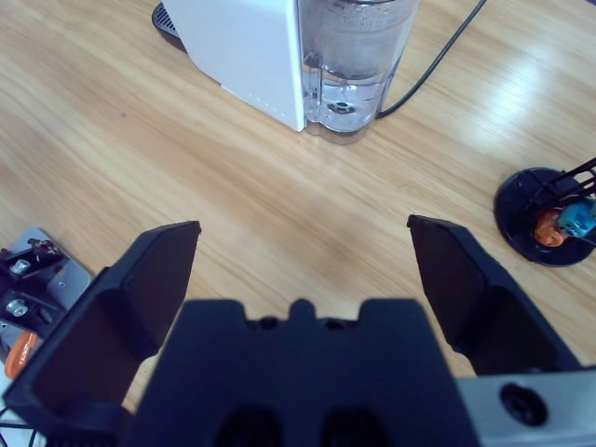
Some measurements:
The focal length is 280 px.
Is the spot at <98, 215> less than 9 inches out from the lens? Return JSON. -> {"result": false}
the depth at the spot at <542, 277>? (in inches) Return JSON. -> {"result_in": 11.2}
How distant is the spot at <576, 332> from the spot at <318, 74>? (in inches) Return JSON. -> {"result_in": 14.0}
